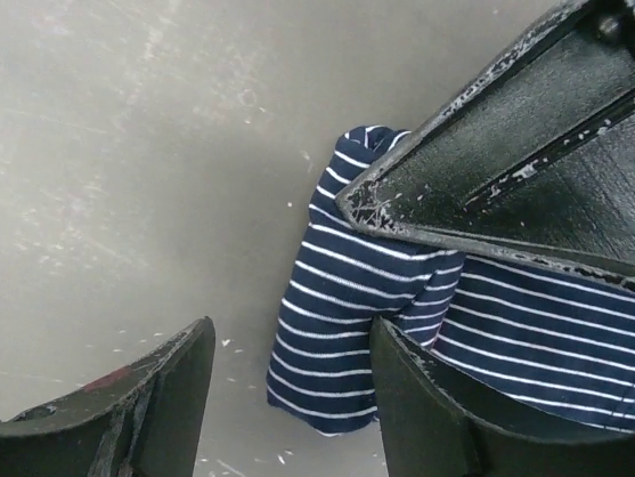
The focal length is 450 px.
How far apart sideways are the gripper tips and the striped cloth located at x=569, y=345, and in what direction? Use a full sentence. The left/right displacement of the striped cloth located at x=569, y=345 relative to the tool tip is 106 mm right.
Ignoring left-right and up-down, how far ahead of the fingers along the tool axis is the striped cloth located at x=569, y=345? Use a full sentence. The forward offset of the striped cloth located at x=569, y=345 from the gripper's fingertips along the gripper's pointing direction is 6 mm.
